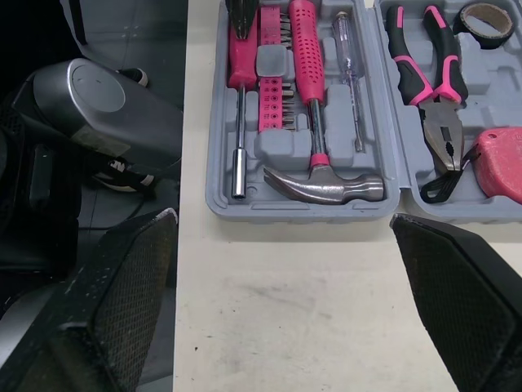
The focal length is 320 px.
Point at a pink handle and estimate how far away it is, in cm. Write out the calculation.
Position in the image: (307, 55)
Opposite edges: (295, 52), (320, 50)
Size in pixels = √((320 - 295)² + (52 - 50)²) = 25 px
Physical size ≈ 2.0 cm
Distance from the camera = focal length × physical size / size in pixels = 320 × 2.0 / 25 = 25.6 cm
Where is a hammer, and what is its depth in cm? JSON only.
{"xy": [323, 188], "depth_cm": 19.9}
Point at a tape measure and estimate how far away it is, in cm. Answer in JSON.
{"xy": [497, 167], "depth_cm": 19.7}
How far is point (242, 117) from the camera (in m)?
0.222
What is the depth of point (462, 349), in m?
0.068
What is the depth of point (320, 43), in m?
0.256
